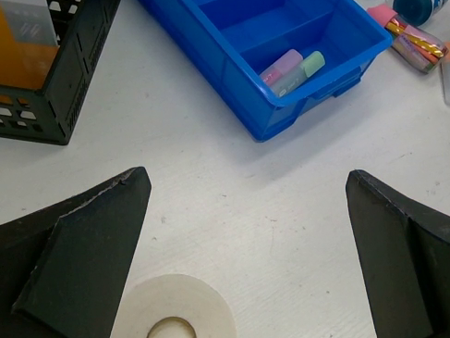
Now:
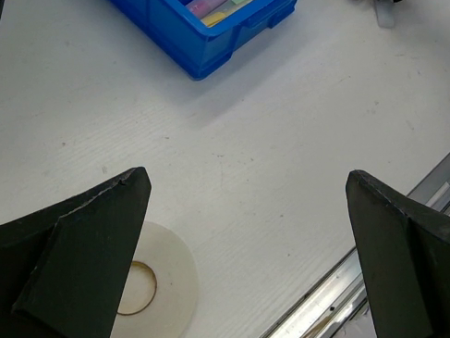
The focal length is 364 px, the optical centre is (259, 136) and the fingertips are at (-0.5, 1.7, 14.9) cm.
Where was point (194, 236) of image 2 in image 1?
[238, 300]
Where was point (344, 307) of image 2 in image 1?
out of view
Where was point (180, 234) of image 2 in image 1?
[224, 296]
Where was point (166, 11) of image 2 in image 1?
[240, 78]
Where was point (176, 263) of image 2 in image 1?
[217, 326]
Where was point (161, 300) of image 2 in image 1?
out of view
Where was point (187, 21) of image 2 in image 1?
[258, 90]
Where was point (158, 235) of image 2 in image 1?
[203, 294]
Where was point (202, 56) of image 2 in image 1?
[268, 121]
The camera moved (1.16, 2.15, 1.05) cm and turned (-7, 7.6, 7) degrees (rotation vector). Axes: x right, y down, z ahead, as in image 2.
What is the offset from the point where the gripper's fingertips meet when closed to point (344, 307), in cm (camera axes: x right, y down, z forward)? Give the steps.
Match in image 1: out of view, so can't triangulate
Estimated depth: about 34.7 cm
Right of the camera: about 8.2 cm
Down from the camera: about 16.5 cm
From the fingertips = (right, down, depth) - fingertips = (8.2, 16.5, 34.7) - (-0.5, 1.7, 14.9) = (8.7, 14.8, 19.8) cm
Between the fingers? no
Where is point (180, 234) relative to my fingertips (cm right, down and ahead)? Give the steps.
Match in image 1: (224, 296)
Lens distortion: small
Without the rotation = (224, 296) rotated by (7, -7.6, -7) degrees = (194, 254)
Shift in y = 254 - 234 = 20 px
Pixels from centre = 254 - 136 = 118 px
Depth = (focal length * move down - pixels from centre * move ahead) / shift = (364 * 2.15 - 118 * 1.05) / 20 = (782.6 - 123.9) / 20 = 658.7 / 20 = 32.9 cm
Right of the camera = (x - centre x) * depth / focal length = (180 - 259) * 32.9 / 364 = -7.1 cm
Down from the camera = (y - centre y) * depth / focal length = (234 - 136) * 32.9 / 364 = 8.9 cm
From the fingertips = (right, down, depth) - fingertips = (-7.1, 8.9, 32.9) - (-0.5, 1.7, 14.9) = (-6.6, 7.2, 18.0) cm
Between the fingers? no
